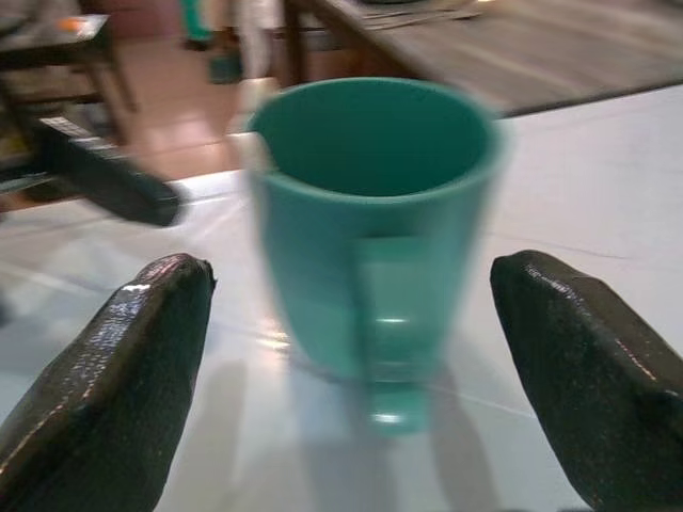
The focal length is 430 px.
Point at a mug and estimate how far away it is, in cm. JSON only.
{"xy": [374, 219], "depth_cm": 9.5}
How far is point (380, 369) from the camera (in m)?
0.09
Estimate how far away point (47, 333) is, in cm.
19.4
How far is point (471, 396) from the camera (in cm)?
16.3
